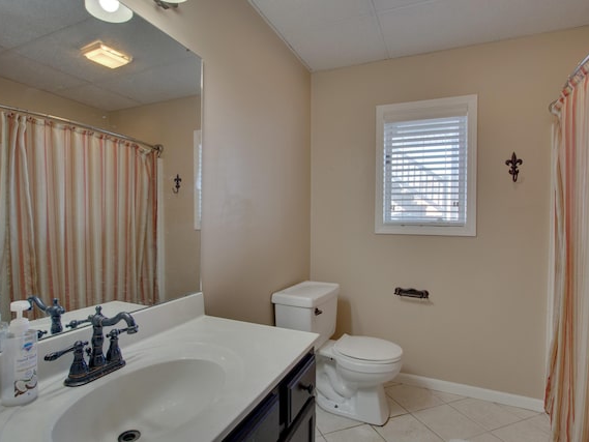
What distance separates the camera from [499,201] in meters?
2.02

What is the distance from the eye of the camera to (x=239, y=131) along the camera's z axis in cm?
166

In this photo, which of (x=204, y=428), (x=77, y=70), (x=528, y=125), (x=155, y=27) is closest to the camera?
(x=204, y=428)

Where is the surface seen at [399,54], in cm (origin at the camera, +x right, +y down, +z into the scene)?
(74, -118, 220)

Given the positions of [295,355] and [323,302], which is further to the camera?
[323,302]

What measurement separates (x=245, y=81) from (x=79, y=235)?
115 cm

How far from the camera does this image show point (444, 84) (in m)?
2.14

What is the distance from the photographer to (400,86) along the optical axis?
7.41 ft

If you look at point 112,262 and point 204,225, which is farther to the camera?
point 204,225

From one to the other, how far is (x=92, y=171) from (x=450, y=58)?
7.40 ft

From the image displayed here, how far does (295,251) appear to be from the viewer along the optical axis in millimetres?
2307

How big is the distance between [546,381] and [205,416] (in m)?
2.21

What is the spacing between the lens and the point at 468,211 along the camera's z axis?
2.09 m

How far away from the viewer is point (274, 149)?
2009mm

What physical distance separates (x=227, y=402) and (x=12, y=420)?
444mm

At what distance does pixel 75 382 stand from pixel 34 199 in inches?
19.8

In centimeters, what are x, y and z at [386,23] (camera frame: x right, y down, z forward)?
(55, -118, 186)

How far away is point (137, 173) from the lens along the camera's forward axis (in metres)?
1.18

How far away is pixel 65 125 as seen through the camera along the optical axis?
3.18 feet

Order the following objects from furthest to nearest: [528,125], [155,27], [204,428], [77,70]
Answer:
1. [528,125]
2. [155,27]
3. [77,70]
4. [204,428]

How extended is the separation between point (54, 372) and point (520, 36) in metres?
2.83

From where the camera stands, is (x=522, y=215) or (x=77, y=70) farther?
(x=522, y=215)

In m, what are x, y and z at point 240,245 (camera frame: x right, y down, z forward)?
(-0.28, 0.13, 1.67)
